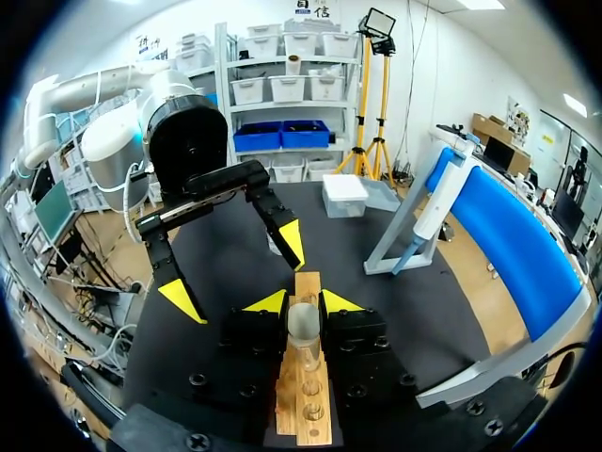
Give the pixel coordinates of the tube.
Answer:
(303, 324)

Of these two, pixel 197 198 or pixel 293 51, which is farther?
pixel 293 51

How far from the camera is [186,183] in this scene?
0.150m

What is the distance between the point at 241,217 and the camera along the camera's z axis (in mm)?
529

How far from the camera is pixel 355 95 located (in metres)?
1.747

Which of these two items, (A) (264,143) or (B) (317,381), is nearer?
(B) (317,381)

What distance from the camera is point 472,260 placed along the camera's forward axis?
4.210 feet

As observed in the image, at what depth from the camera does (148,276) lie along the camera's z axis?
46.63 inches

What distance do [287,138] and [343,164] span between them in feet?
1.816

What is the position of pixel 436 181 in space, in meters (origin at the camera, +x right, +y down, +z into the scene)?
(0.185, -0.055, 0.231)

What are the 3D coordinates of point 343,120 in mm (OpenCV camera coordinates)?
(439, -1135, 2028)

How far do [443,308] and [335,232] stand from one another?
0.310 metres

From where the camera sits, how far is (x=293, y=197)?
0.609 metres

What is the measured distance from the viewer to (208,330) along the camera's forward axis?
277 mm

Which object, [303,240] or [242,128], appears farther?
[242,128]

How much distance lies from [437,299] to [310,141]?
1588 millimetres

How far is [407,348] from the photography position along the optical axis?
0.803ft

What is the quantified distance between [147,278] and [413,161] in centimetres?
330.5
